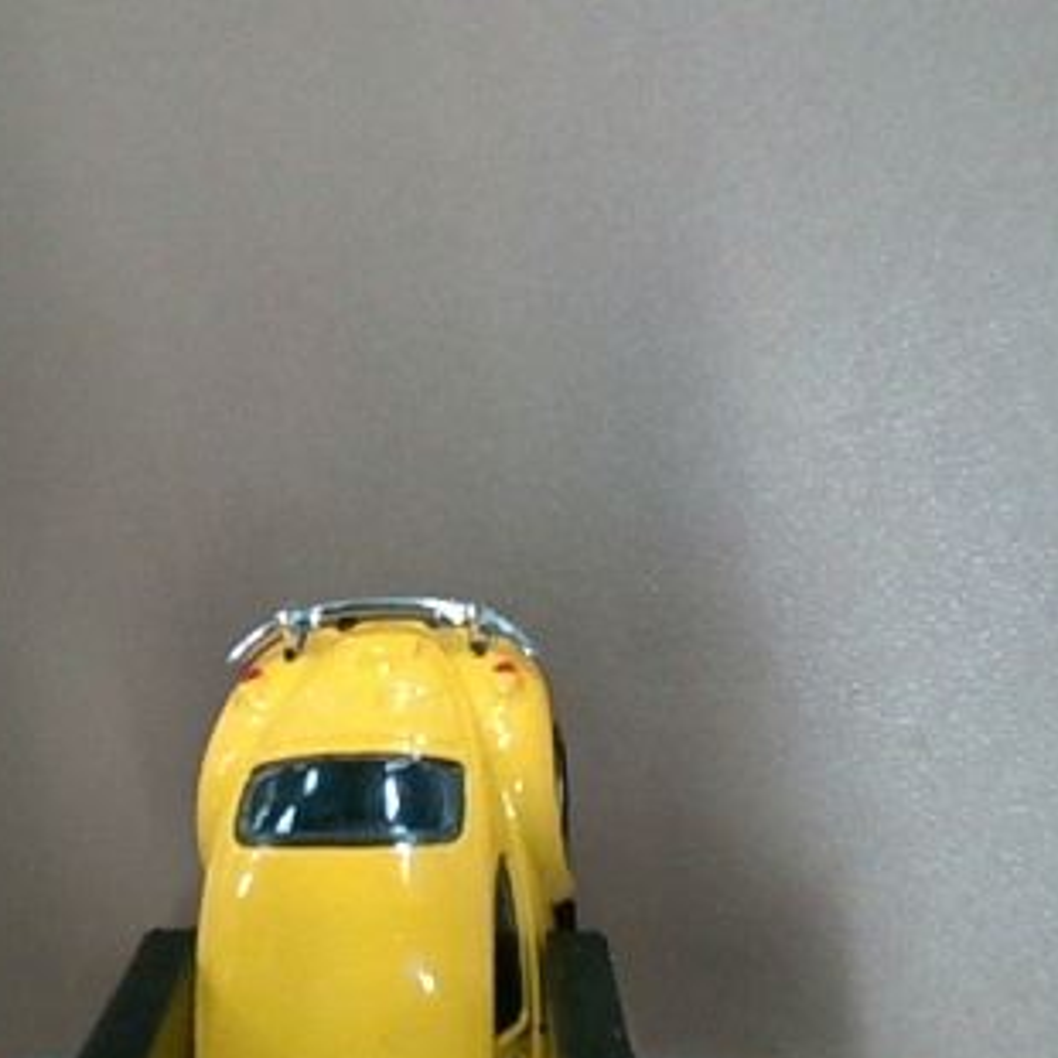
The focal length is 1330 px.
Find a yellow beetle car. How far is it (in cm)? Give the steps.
Location: (387, 878)
Endpoints: (199, 952), (540, 952)
Apparent span = 540 - 199 = 341 px
Real span ≈ 3.8 cm
Depth = focal length · real span / apparent span = 1330 · 3.8 / 341 = 14.8 cm
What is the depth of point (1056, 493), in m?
0.168
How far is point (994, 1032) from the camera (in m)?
0.164
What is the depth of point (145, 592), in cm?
18.5
